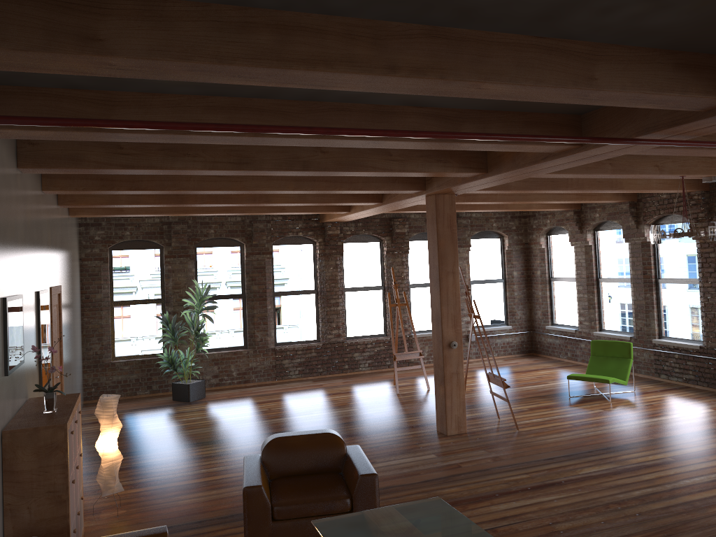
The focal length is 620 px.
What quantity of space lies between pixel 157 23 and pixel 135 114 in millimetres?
1470

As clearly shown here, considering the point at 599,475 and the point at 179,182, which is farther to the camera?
the point at 179,182

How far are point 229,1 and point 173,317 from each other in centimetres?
864

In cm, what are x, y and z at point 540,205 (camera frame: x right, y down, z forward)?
(353, -66, 1201)

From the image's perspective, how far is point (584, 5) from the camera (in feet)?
9.52

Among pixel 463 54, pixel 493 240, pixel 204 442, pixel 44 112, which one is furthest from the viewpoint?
pixel 493 240

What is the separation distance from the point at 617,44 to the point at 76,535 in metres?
5.05

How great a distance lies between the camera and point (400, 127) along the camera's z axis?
459cm

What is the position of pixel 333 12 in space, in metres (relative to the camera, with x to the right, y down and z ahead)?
(-0.11, -1.05, 2.85)

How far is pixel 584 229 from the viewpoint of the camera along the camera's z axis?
484 inches

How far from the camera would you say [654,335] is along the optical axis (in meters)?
10.8

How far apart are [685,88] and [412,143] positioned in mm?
1859

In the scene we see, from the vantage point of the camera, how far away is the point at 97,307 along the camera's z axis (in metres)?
11.0

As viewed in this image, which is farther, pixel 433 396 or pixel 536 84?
pixel 433 396

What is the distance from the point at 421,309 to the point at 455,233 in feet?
18.1

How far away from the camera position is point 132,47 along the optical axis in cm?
257

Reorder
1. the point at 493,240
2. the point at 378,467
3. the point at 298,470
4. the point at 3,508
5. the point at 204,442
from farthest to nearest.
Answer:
the point at 493,240 > the point at 204,442 > the point at 378,467 > the point at 298,470 > the point at 3,508

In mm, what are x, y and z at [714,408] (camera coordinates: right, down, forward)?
(4966, 2349, 8617)

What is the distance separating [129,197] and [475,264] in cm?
812

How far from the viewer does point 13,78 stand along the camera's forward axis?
3596 mm

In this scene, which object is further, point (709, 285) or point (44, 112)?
point (709, 285)

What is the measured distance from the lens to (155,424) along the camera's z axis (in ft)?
29.8

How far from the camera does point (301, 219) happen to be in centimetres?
1229
